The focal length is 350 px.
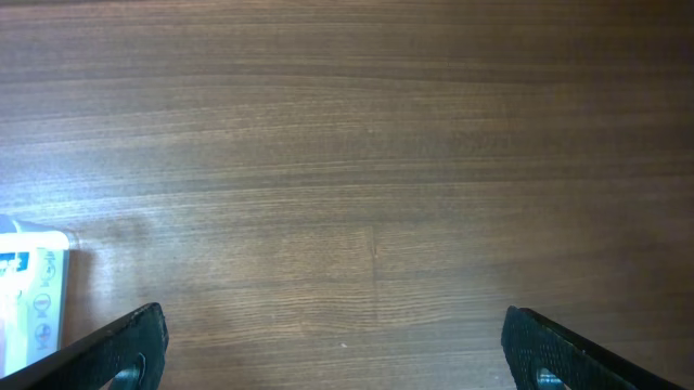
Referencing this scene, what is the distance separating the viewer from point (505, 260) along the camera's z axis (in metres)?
0.37

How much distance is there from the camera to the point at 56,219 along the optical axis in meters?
0.35

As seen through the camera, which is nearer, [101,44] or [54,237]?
[54,237]

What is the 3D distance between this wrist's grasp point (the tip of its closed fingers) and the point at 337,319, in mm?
267

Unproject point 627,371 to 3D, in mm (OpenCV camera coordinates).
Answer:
(49, 31, 60)

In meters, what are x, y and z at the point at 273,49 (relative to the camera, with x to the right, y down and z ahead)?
(-0.080, -0.166, 0.403)

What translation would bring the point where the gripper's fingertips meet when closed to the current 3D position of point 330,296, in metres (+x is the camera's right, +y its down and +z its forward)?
(-0.013, 0.067, 0.256)

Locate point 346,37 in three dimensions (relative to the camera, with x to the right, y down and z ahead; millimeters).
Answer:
(3, -184, 412)

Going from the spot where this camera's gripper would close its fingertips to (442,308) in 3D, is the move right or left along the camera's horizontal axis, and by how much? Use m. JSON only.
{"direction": "right", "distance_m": 0.101}

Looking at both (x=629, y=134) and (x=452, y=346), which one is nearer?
(x=452, y=346)

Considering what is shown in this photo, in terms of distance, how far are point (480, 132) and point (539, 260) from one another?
152 millimetres

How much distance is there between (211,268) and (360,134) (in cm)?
20.8

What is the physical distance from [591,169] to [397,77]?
245mm

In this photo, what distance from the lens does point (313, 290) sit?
35.1cm

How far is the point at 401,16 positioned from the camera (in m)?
0.42

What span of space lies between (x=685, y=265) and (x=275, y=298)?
17.40 inches

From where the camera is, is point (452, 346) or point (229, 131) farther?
point (229, 131)

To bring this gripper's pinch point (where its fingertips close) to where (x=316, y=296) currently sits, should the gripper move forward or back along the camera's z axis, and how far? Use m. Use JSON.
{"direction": "forward", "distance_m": 0.255}

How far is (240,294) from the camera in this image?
345mm

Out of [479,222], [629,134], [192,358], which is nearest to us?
[192,358]

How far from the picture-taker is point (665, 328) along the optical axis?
36.5cm

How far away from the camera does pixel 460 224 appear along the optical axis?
0.37 metres

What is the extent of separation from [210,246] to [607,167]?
17.56 inches

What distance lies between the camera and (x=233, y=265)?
1.150 ft

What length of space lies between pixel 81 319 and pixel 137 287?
2.22 inches

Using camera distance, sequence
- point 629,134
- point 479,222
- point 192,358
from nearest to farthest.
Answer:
point 192,358 → point 479,222 → point 629,134

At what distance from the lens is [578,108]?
0.41 meters
